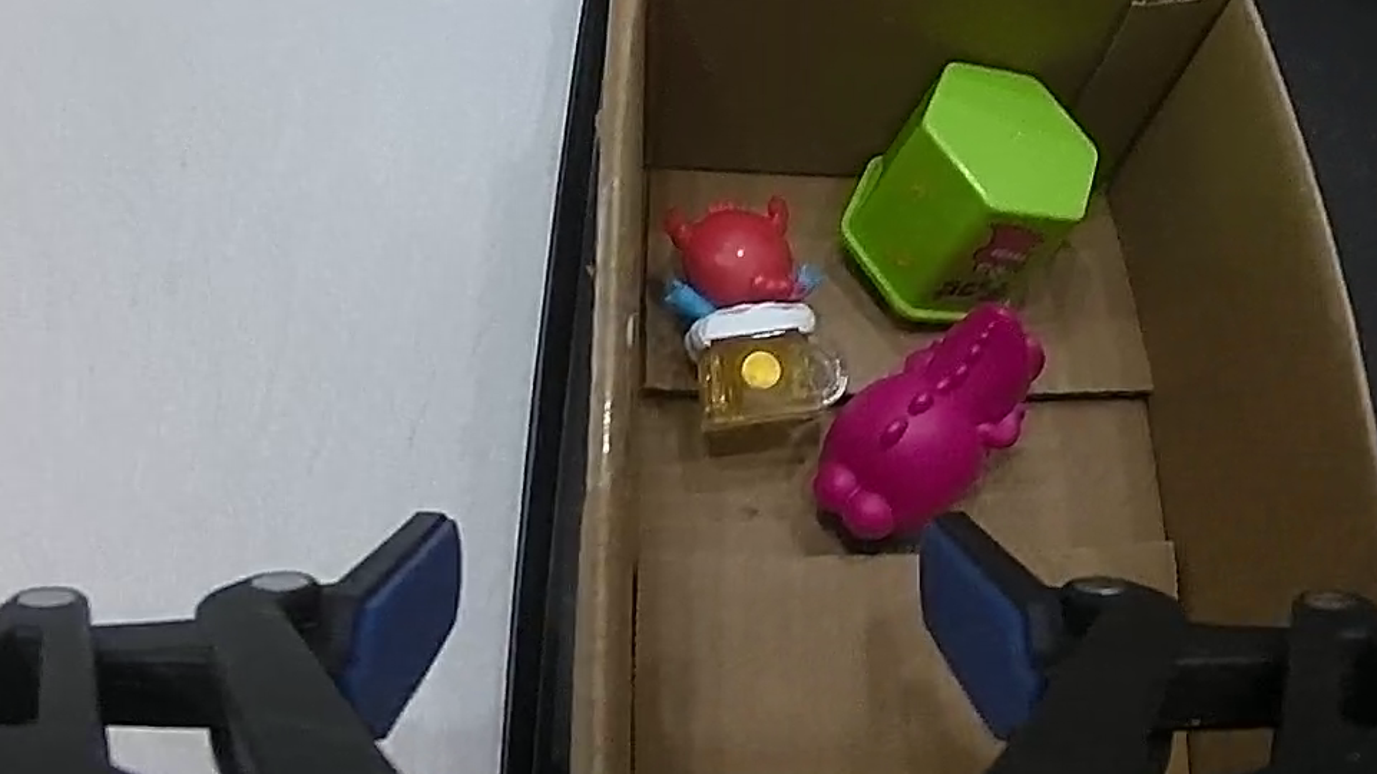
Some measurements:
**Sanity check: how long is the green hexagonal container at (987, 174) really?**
Best guess, 6.9 centimeters.

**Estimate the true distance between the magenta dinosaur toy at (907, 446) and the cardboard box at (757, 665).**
I'd say 6.5 centimeters.

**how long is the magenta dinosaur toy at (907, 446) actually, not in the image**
close to 6.7 centimeters

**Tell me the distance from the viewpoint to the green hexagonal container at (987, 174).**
About 24.6 centimeters from the camera.

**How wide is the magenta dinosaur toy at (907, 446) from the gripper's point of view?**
I'd say 3.3 centimeters.

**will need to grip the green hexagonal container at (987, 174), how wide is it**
Probably around 4.9 centimeters.

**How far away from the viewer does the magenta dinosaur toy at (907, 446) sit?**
It's roughly 24.2 centimeters from the lens.

